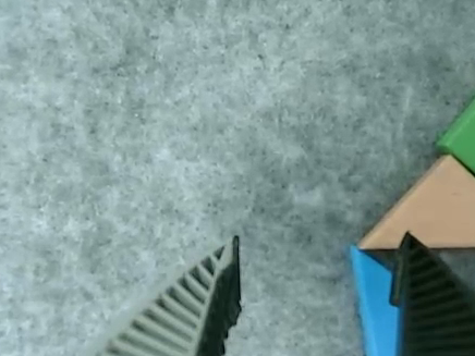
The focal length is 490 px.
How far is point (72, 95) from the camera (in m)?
0.136
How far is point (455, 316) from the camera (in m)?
0.094
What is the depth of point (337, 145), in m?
0.136
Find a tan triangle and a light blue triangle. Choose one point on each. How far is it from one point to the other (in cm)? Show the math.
Tan triangle: at (450, 216), depth ≈ 12.7 cm
Light blue triangle: at (375, 338), depth ≈ 13.2 cm
Difference across the image ≈ 3.8 cm
Depth difference = 13.2 − 12.7 = 0.5 cm
Straight-line distance = √(difference across the image² + depth difference²) = √(3.8² + 0.5²) = 3.8 cm
